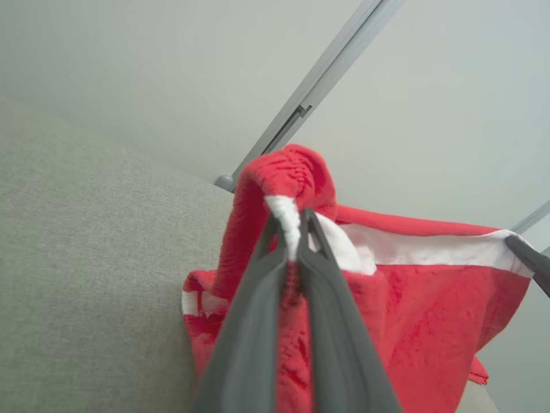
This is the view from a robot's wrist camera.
- Need depth of the spot at pixel <12, 398> from the camera. Tell me briefly.
- I'd say 14.6 centimeters.
- If you measured from the camera, how much farther would the spot at pixel <247, 23> be than the spot at pixel <205, 191>? Tell me briefly.
- Roughly 12.4 centimeters farther from the camera.
- Kindly provide the distance between the spot at pixel <51, 287> and the spot at pixel <247, 23>. Tell me briefly.
- The distance is about 52.4 centimeters.
- How far is the spot at pixel <93, 235> located from the spot at pixel <205, 191>? Tell me briefly.
- The distance is about 17.1 centimeters.
- Using depth, how far is the spot at pixel <12, 398> from the spot at pixel <510, 49>? Tell me briefly.
- It's about 97.2 centimeters.
